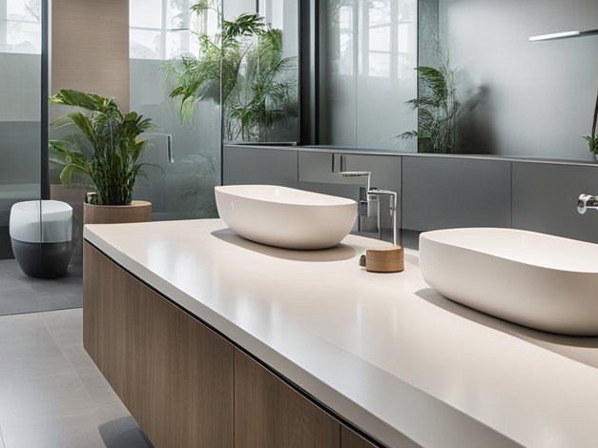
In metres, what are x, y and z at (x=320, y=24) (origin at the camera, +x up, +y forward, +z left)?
(0.88, 3.25, -0.10)

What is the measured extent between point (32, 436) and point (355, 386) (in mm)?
2127

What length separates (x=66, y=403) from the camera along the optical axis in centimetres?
316

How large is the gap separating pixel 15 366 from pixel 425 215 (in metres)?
2.07

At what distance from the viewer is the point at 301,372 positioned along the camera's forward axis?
3.80 ft

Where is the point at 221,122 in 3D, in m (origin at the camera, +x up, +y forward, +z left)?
(0.61, 4.47, 0.46)

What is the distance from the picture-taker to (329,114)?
3.30 m

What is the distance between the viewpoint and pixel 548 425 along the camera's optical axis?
88cm

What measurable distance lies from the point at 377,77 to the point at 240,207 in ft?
3.45

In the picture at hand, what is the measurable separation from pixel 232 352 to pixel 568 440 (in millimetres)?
720

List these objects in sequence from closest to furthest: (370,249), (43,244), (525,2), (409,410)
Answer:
(409,410) < (370,249) < (525,2) < (43,244)

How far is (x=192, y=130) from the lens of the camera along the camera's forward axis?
5361 mm

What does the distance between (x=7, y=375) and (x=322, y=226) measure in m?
2.13

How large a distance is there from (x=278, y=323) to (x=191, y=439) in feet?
1.46

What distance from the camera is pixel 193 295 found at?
63.6 inches

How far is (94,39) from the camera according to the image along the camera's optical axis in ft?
17.9

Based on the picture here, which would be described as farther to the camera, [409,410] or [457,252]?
[457,252]

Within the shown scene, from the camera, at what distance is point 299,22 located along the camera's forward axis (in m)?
3.40

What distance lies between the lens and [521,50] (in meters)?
4.41

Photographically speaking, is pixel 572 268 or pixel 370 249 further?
pixel 370 249

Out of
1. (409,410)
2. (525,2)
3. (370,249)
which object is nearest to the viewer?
(409,410)

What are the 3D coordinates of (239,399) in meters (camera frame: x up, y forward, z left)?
(-0.32, 1.40, 0.11)

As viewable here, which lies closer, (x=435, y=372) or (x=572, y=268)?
(x=435, y=372)
